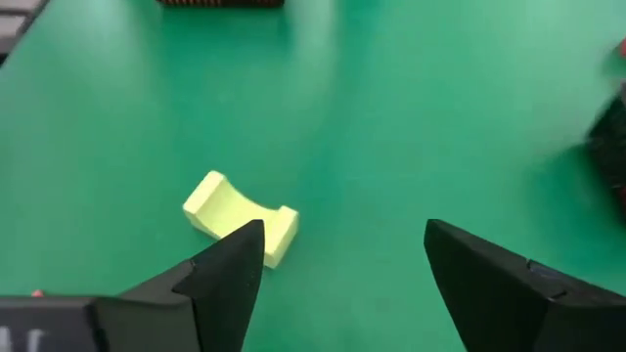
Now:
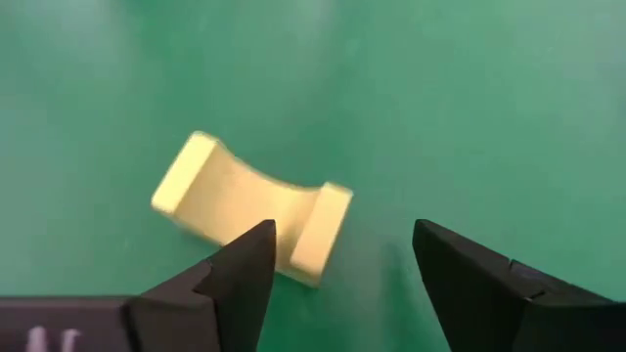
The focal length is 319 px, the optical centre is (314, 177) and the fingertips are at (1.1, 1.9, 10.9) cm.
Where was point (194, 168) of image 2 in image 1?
[209, 191]
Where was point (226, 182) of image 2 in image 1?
[226, 201]
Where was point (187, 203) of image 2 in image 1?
[202, 210]
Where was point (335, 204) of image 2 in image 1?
[285, 219]
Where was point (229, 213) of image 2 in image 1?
[225, 219]
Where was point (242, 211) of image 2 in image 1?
[235, 219]
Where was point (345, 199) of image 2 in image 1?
[291, 217]
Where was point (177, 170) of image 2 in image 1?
[199, 191]
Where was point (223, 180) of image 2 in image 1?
[225, 200]
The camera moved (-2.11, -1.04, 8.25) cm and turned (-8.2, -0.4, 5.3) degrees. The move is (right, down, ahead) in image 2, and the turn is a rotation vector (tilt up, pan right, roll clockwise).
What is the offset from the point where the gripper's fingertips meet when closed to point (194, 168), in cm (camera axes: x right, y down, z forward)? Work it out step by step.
In image 1: (209, 191)
Lens distortion: small
With the camera's turn undone = (209, 191) rotated by (8.2, 0.4, -5.3) degrees = (211, 155)
Parallax in x = 211 - 194 = 17 px
Pixels from centre = 211 - 314 = -103 px
Depth = (focal length * move right - pixels from centre * move ahead) / parallax = (319 * (-2.11) - (-103) * 8.25) / 17 = (-673.09 - (-849.75)) / 17 = 176.66 / 17 = 10.4 cm
Right of the camera = (x - centre x) * depth / focal length = (194 - 314) * 10.4 / 319 = -3.9 cm
Down from the camera = (y - centre y) * depth / focal length = (168 - 177) * 10.4 / 319 = -0.3 cm
Offset = (right, down, depth) - fingertips = (-3.9, -0.3, 10.4) - (1.1, 1.9, 10.9) = (-5.0, -2.2, -0.5) cm
Would the fingertips close on that exact spot? no
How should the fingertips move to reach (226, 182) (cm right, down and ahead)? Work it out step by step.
In image 1: (226, 201)
Lens distortion: small
With the camera's turn undone = (226, 201) rotated by (8.2, 0.4, -5.3) degrees = (229, 163)
Parallax in y = 163 - 182 = -19 px
Pixels from centre = 163 - 177 = -14 px
Depth = (focal length * move down - pixels from centre * move ahead) / parallax = (319 * (-1.04) - (-14) * 8.25) / (-19) = (-331.76 - (-115.5)) / (-19) = -216.26 / (-19) = 11.4 cm
Right of the camera = (x - centre x) * depth / focal length = (226 - 314) * 11.4 / 319 = -3.1 cm
Down from the camera = (y - centre y) * depth / focal length = (182 - 177) * 11.4 / 319 = 0.2 cm
Offset = (right, down, depth) - fingertips = (-3.1, 0.2, 11.4) - (1.1, 1.9, 10.9) = (-4.2, -1.7, 0.5) cm
Would the fingertips close on that exact spot? maybe
